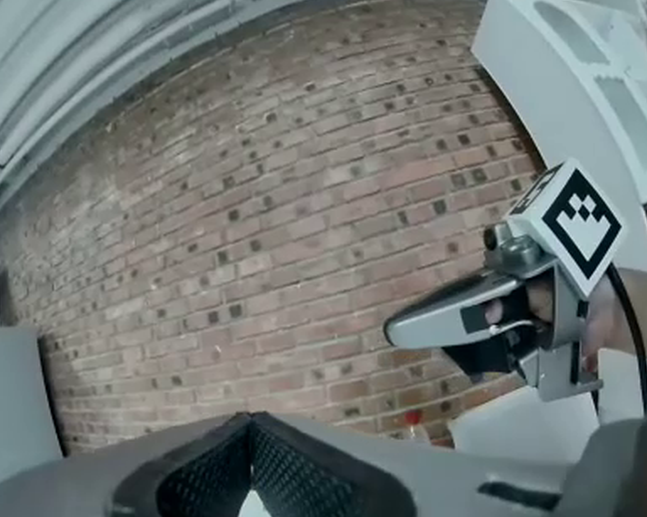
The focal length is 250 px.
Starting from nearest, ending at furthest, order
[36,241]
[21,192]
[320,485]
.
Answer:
[320,485] → [36,241] → [21,192]

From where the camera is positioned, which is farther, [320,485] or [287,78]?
[287,78]

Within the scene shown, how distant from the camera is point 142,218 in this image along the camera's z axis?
799mm

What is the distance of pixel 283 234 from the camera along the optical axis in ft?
2.484

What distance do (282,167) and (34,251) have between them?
143.6cm

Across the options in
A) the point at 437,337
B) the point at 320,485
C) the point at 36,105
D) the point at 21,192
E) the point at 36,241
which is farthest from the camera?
the point at 21,192

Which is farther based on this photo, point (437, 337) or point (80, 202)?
point (80, 202)

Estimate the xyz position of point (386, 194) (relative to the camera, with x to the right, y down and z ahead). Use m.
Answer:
(0.186, -0.185, 0.763)

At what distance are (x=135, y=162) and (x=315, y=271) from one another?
87.0 cm

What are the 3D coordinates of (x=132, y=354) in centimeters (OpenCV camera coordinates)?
(-68.8, 35.3, 71.4)

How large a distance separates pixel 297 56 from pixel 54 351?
1.718m

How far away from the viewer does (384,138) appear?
2.597 feet

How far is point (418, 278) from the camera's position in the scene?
2.363 ft

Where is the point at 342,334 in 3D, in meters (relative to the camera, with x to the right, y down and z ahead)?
(0.059, 0.208, 0.703)

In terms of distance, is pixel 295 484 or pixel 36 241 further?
pixel 36 241

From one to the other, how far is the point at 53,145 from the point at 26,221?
51.1 centimetres

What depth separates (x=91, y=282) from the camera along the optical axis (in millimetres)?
771

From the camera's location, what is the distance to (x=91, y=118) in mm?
928

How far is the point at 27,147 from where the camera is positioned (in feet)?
2.420

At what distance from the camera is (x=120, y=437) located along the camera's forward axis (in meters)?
0.656

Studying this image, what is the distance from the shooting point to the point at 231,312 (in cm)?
72.5

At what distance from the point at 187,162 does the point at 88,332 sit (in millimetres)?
834

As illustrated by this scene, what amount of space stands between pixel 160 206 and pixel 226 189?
0.889 feet
